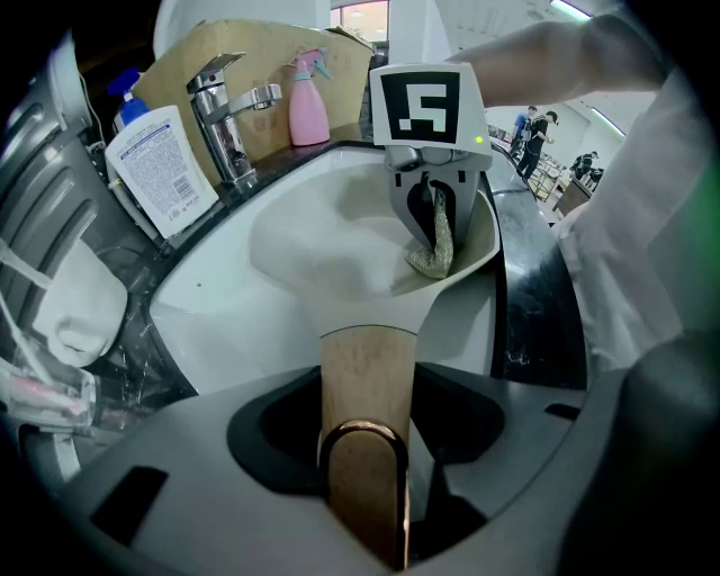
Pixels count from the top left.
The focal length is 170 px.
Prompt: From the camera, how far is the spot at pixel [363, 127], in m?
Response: 0.402m

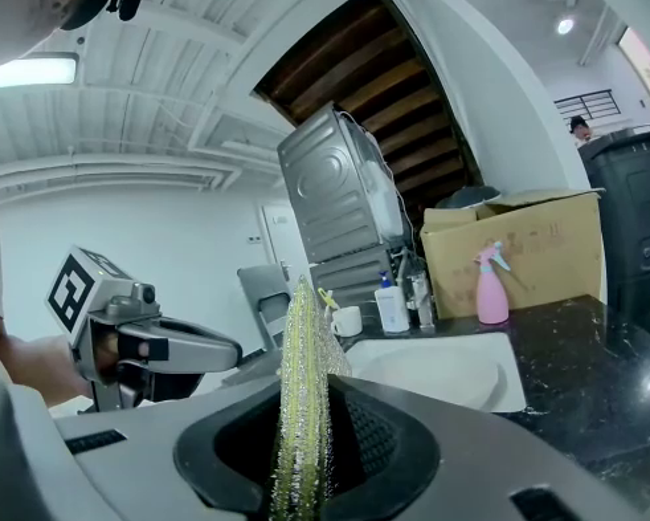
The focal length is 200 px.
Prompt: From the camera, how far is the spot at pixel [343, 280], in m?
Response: 1.096m

